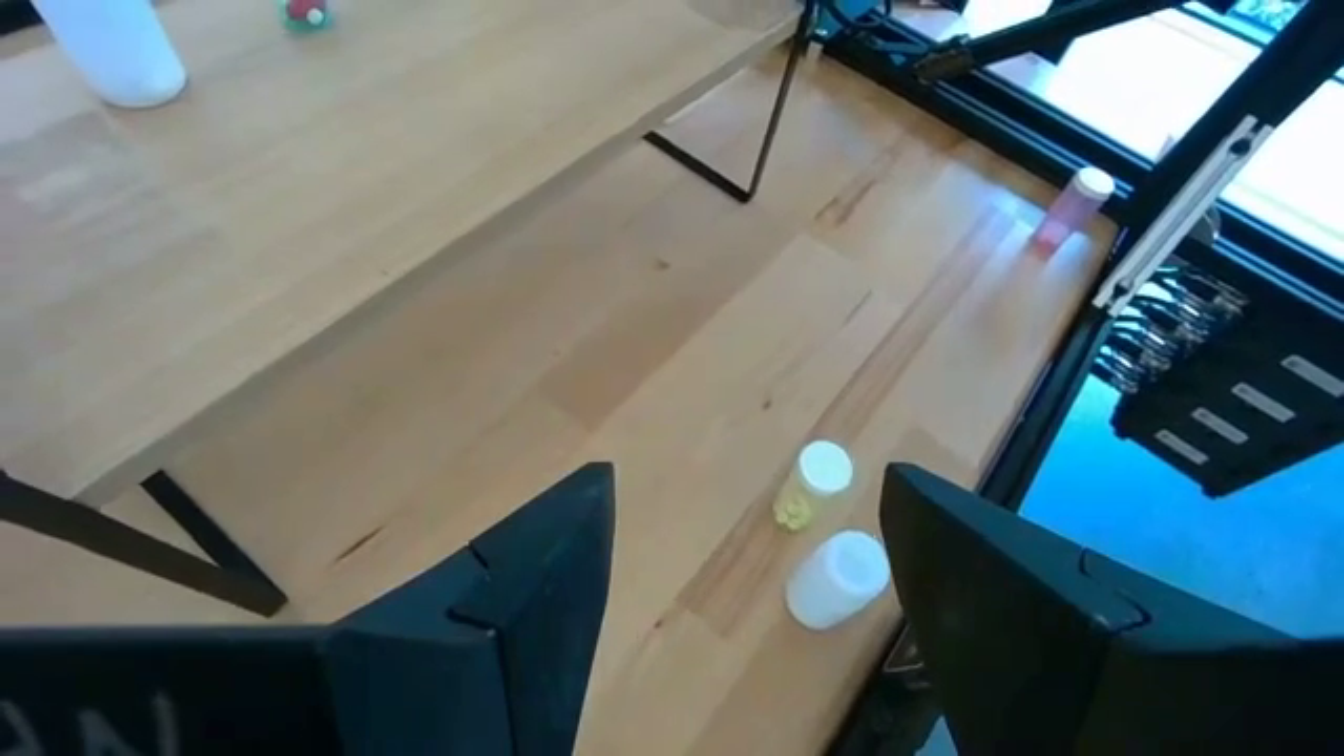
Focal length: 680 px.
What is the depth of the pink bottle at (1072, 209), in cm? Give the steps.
Actual span ≈ 6.6 cm
Edges: (1041, 247), (1102, 173)
Apparent span = √((1102 − 1041)² + (247 − 173)²) = 96 px
Depth = focal length × actual span / apparent span = 680 × 6.6 / 96 = 46.8 cm
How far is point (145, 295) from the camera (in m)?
0.225
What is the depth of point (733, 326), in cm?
44.0
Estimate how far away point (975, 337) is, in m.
0.468
